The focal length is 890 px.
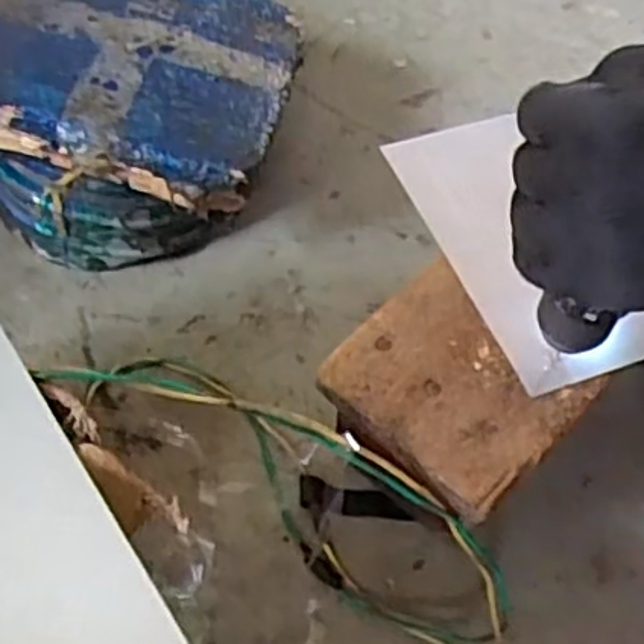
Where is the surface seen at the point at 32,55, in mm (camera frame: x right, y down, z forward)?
(-208, -192, 630)

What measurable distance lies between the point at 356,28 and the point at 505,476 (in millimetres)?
604

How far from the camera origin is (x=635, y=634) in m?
0.55

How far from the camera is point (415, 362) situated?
19.28 inches

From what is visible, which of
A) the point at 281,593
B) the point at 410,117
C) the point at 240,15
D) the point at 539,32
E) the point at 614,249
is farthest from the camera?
the point at 539,32

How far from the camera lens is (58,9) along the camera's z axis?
67.6cm

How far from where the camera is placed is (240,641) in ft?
1.76

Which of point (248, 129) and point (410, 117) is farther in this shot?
point (410, 117)

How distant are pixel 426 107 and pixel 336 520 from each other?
436 mm

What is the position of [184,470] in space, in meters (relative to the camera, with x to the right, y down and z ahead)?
(-0.094, 0.101, 0.614)

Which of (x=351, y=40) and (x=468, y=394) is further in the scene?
(x=351, y=40)

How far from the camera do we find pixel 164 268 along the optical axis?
70.8 cm

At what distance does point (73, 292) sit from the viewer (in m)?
0.69

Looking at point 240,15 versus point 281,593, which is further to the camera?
point 240,15

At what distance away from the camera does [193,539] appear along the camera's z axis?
22.13 inches

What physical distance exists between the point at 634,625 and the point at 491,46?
58.4cm

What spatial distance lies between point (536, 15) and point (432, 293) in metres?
0.55

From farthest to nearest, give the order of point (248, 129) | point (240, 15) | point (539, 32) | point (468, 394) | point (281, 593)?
point (539, 32), point (240, 15), point (248, 129), point (281, 593), point (468, 394)

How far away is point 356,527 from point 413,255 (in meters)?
0.24

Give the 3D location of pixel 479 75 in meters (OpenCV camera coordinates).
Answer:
(0.155, -0.243, 0.869)

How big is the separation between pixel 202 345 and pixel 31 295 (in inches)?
5.69

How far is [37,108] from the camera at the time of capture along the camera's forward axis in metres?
0.60

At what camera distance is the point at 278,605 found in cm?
54.7
